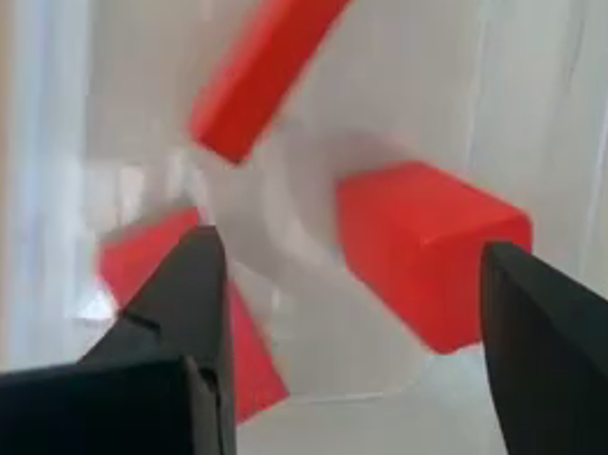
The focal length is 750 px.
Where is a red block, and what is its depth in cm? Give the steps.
Position in the image: (421, 221)
Edge pixels: (386, 302), (453, 180)
Size in the image = √((453 - 386)² + (302 - 180)²) = 139 px
Real size ≈ 3.8 cm
Depth = focal length · real size / size in the image = 750 · 3.8 / 139 = 20.5 cm
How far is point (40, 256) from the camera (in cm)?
20.9
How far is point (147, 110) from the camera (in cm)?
21.1
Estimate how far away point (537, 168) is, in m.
0.26
